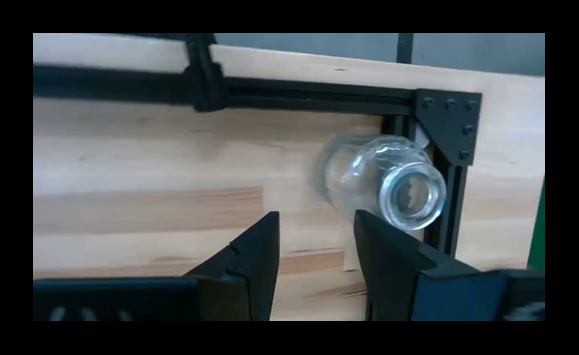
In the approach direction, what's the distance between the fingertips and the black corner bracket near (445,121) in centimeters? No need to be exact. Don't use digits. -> Twelve centimetres.
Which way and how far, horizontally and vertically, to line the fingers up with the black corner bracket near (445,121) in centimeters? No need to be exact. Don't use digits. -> Right eleven centimetres, up two centimetres.
